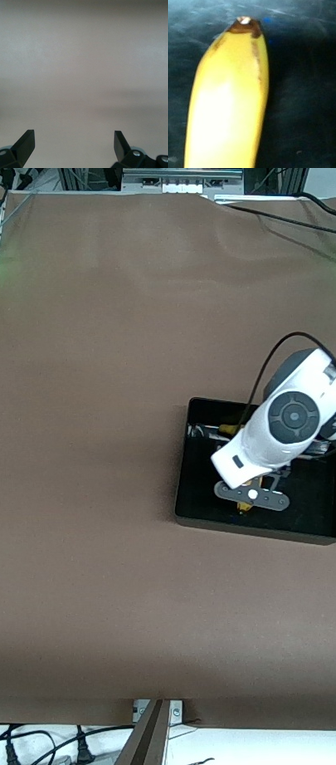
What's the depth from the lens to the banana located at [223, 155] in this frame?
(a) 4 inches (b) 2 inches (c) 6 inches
c

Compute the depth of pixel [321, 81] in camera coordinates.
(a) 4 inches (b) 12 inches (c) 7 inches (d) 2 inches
c

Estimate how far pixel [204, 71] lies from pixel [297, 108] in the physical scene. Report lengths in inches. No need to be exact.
2 inches.

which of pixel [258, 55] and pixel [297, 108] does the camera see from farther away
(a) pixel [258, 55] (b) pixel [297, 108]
b

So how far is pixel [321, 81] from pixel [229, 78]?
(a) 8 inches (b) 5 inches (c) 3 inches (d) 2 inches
d

